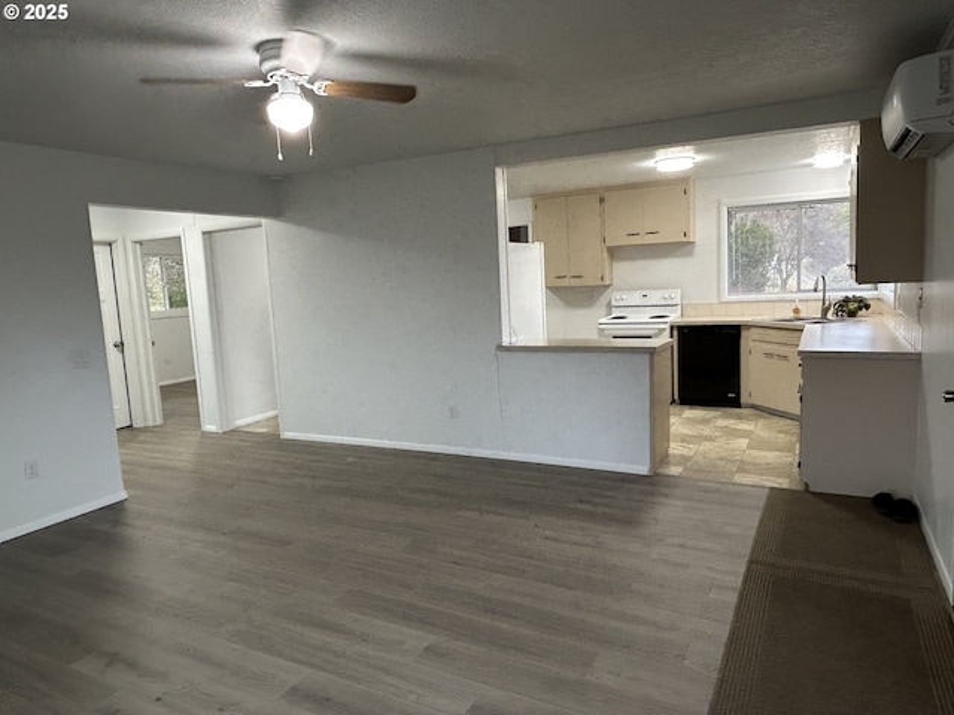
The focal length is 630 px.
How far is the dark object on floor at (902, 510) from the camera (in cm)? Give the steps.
Opposite edges: (889, 511), (918, 511)
Real span ≈ 15.5 cm
Span in the image = 918 - 889 = 29 px
Distance = focal length · real span / span in the image = 630 · 15.5 / 29 = 336.7 cm
